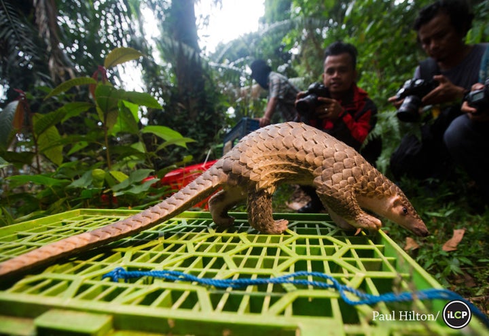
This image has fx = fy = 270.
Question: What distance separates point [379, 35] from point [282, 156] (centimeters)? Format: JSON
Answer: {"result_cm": 115.0}

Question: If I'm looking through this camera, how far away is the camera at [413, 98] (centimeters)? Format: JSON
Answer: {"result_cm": 90.0}

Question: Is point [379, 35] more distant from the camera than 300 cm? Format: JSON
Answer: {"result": false}

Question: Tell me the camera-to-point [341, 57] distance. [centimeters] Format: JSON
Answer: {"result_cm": 100.2}

